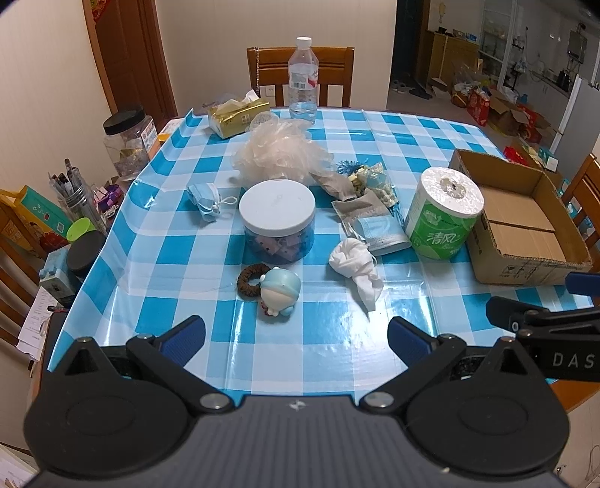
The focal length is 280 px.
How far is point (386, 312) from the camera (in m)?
0.34
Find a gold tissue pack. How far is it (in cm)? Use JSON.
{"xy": [230, 119], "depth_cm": 58.5}
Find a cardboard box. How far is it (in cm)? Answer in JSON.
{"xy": [505, 116], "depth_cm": 221.8}
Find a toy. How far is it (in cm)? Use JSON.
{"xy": [280, 285], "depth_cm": 31.7}
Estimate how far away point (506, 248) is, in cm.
37.8
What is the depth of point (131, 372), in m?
0.08
